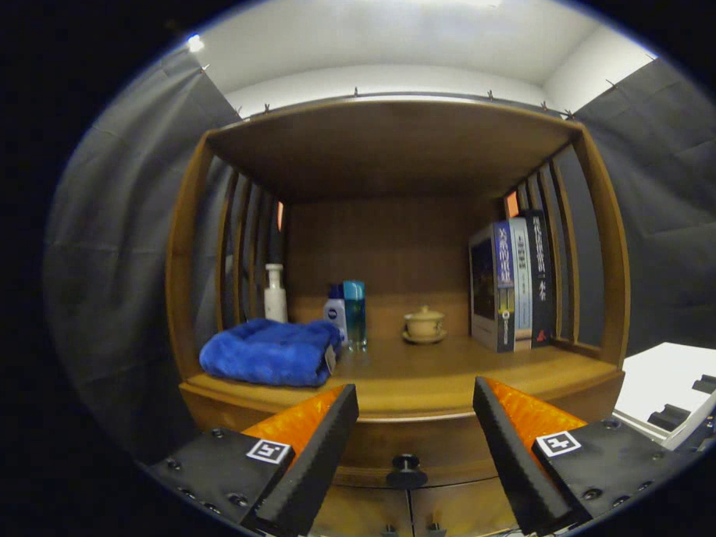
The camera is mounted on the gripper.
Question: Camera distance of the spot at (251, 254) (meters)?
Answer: Approximately 0.472 m.

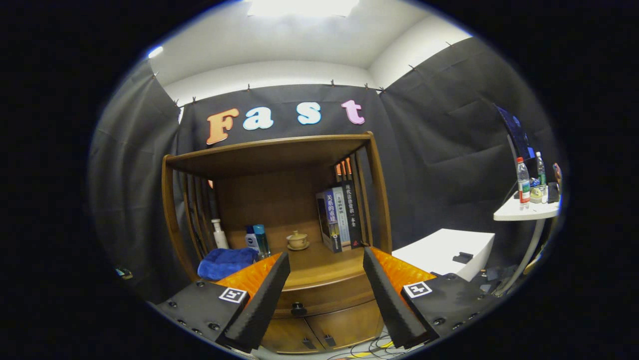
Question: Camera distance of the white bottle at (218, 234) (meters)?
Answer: Approximately 0.504 m.

